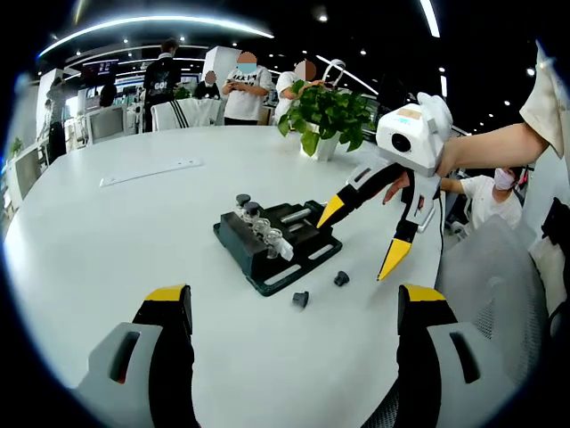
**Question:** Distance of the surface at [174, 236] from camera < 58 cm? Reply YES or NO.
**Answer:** YES

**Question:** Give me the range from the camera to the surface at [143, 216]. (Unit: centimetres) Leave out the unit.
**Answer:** 25.7

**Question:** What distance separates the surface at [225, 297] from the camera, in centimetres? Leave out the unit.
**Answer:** 18.3

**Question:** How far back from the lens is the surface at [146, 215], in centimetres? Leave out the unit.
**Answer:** 26.0

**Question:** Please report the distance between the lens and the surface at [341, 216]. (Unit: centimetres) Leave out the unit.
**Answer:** 24.2

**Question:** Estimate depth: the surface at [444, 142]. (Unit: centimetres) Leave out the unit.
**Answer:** 14.6

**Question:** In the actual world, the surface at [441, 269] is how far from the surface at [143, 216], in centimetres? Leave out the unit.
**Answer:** 58.0

